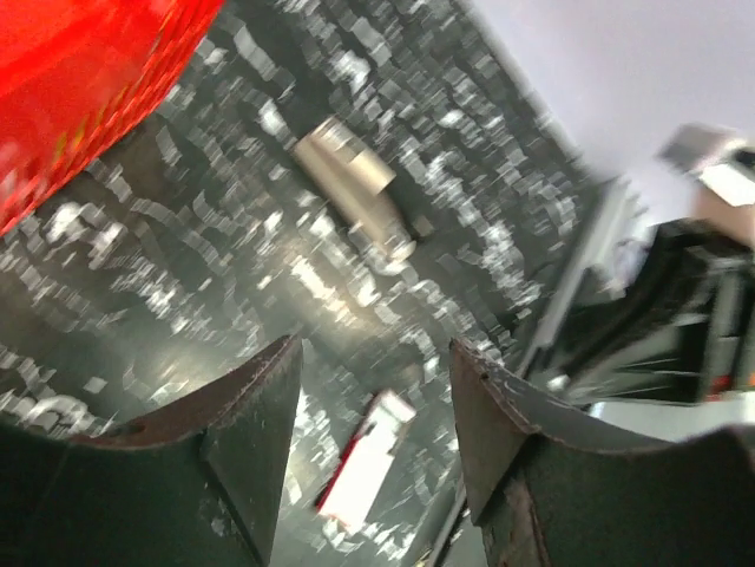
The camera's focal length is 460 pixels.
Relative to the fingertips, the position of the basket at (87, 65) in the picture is higher.
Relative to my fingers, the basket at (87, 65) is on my left.
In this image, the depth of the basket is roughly 188 mm.
